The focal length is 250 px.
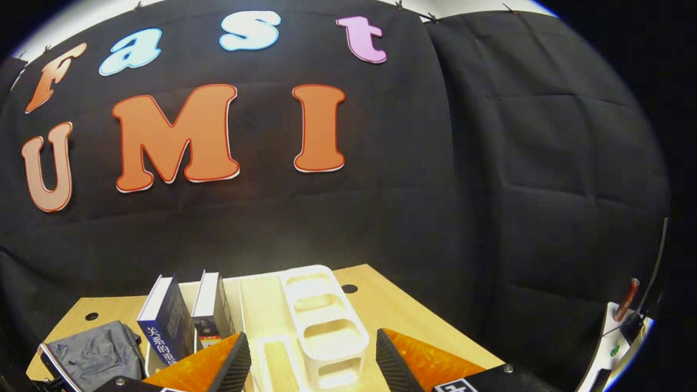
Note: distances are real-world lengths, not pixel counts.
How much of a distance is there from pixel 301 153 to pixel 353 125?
0.184 meters

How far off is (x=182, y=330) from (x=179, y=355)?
0.211 feet

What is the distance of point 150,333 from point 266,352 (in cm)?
28.3

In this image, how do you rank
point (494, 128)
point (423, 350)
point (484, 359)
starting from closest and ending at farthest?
point (423, 350)
point (484, 359)
point (494, 128)

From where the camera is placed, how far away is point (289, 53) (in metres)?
0.583

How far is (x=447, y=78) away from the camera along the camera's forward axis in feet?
2.738

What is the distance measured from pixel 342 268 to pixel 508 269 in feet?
2.046

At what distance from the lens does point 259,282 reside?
41.6 cm

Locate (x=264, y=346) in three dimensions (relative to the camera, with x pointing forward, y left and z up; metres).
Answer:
(0.406, 0.166, -0.357)

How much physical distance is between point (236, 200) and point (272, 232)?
148mm

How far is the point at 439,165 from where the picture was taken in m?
0.886

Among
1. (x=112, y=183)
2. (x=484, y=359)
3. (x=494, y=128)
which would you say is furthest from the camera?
(x=494, y=128)

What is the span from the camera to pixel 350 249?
798mm

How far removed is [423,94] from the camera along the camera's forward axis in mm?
806

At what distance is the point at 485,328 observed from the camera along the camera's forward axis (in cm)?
76.7

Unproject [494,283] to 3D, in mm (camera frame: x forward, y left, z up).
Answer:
(768, -579, -338)

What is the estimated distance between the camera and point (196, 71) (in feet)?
1.583

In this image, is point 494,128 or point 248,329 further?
point 494,128

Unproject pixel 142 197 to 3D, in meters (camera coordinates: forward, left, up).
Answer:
(0.486, 0.538, 0.019)

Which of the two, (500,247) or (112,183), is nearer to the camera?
(112,183)

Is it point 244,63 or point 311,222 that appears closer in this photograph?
point 244,63

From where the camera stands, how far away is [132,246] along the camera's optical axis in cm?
49.1

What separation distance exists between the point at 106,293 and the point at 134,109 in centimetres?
68.3
